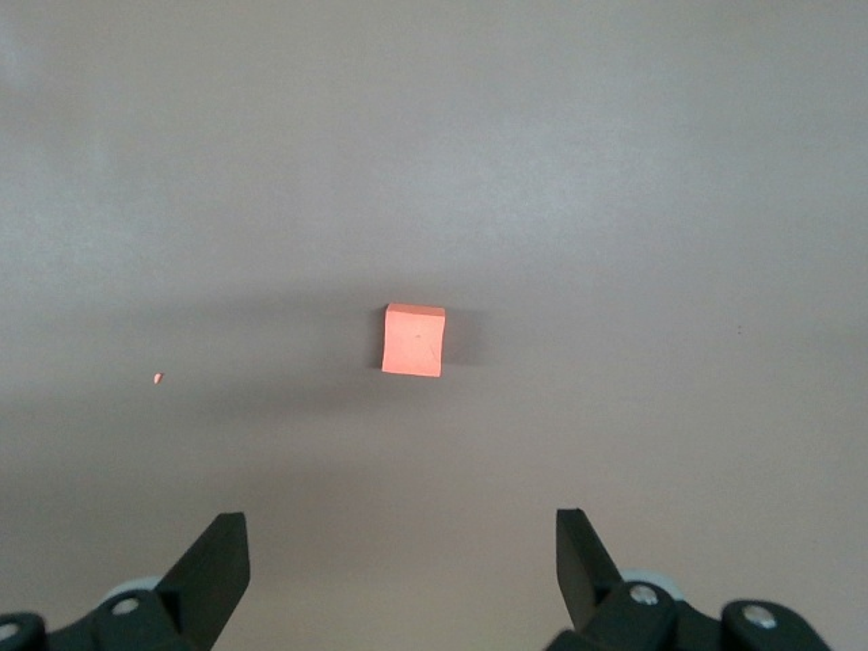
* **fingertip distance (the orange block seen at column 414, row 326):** 36.1 centimetres
